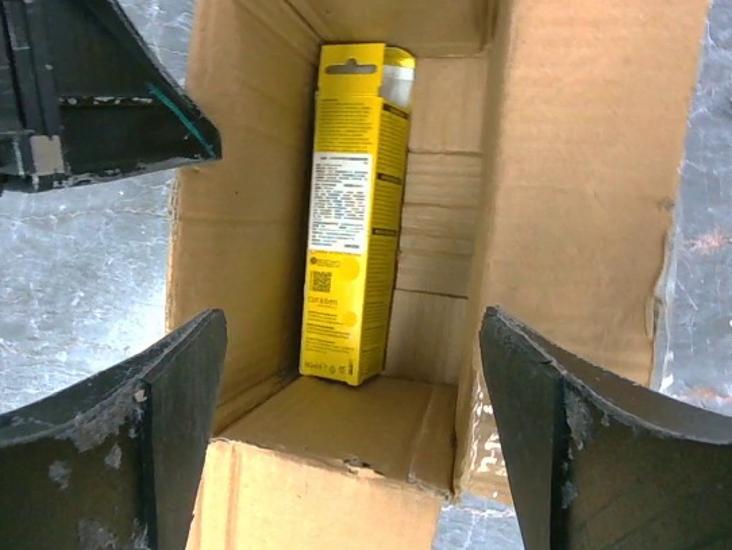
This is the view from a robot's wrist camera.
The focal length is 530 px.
Input: For this photo, is the surface at x=139, y=172 or the slim yellow carton located at x=351, y=243 closer to the camera?
Options: the slim yellow carton located at x=351, y=243 | the surface at x=139, y=172
Output: the surface at x=139, y=172
Input: For this photo, is the surface at x=99, y=281 or the surface at x=137, y=538 closer to the camera?
Options: the surface at x=137, y=538 | the surface at x=99, y=281
Output: the surface at x=137, y=538
Input: For this photo, is the surface at x=141, y=296 or the surface at x=207, y=64 closer to the camera?
Options: the surface at x=207, y=64 | the surface at x=141, y=296
Output: the surface at x=207, y=64
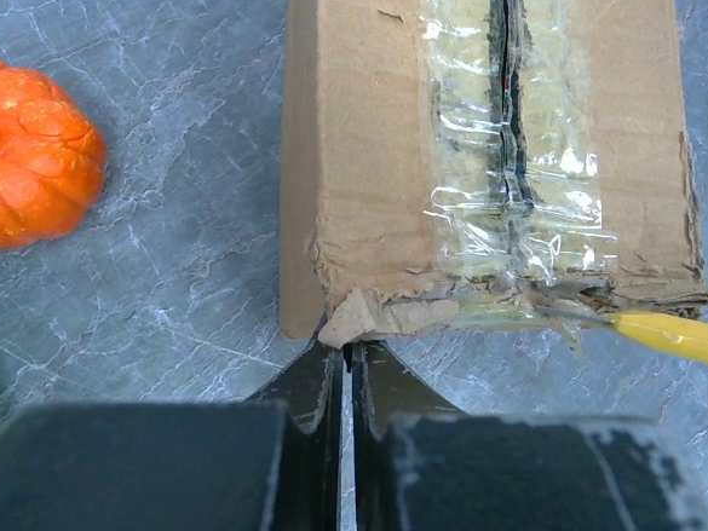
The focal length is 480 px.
Input: For this photo, is the small orange pumpkin located at x=28, y=151 or the surface at x=41, y=436 closer to the camera?
Options: the surface at x=41, y=436 | the small orange pumpkin located at x=28, y=151
Output: the surface at x=41, y=436
Input: For this photo, is the surface at x=253, y=323 or the surface at x=621, y=136 closer to the camera?
Options: the surface at x=253, y=323 | the surface at x=621, y=136
Output: the surface at x=621, y=136
Input: For this photo, is the surface at x=41, y=134 or the surface at x=569, y=110 closer to the camera?
Options: the surface at x=569, y=110 | the surface at x=41, y=134
Output: the surface at x=569, y=110
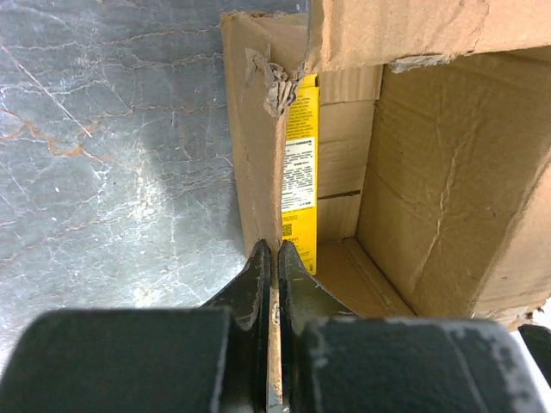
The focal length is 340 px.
Input: For this photo, is the surface at x=289, y=311 or the surface at x=103, y=86 closer to the camera?
Options: the surface at x=289, y=311 | the surface at x=103, y=86
Output: the surface at x=289, y=311
Input: For this photo, is the surface at x=234, y=274 or the yellow carton located at x=300, y=172 closer to the camera?
Options: the yellow carton located at x=300, y=172 | the surface at x=234, y=274
Output: the yellow carton located at x=300, y=172
Input: For this photo, is the surface at x=250, y=114 or the surface at x=263, y=92 closer to the camera?
Options: the surface at x=263, y=92 | the surface at x=250, y=114
Output: the surface at x=263, y=92
